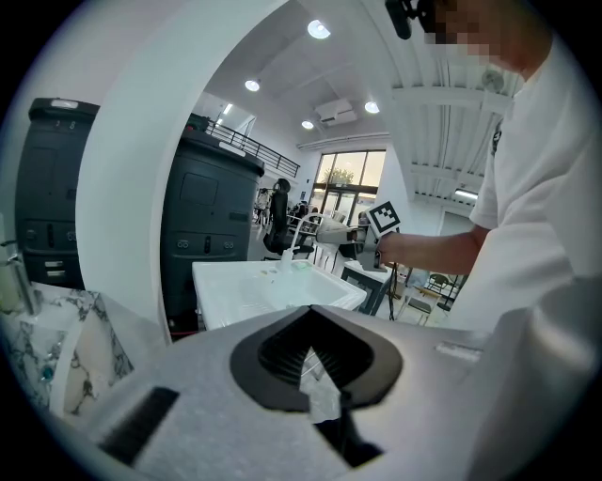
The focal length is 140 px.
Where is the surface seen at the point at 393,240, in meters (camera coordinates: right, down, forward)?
(0.194, 0.003, 0.277)

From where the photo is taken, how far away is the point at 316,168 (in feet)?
21.125

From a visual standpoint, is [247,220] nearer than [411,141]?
Yes

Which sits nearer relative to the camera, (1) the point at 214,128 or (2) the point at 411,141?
(2) the point at 411,141

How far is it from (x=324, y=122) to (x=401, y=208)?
435.8 cm

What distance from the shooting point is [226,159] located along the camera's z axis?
56.6 cm

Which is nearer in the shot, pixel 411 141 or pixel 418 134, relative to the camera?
pixel 418 134

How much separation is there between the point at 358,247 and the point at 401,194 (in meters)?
5.095

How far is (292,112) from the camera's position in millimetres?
4909

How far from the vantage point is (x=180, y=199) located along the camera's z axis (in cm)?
47.4

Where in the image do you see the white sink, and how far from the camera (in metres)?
(274, 287), 0.675 metres

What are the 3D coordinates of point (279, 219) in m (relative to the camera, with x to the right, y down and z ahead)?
(-0.264, -0.214, 1.547)

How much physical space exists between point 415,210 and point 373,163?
98.46 inches

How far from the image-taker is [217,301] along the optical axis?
14.26 inches

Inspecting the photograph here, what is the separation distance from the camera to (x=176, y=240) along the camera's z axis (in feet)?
1.635

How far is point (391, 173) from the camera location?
4228 mm

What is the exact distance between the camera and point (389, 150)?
4229mm

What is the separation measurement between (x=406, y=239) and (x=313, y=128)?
25.168ft
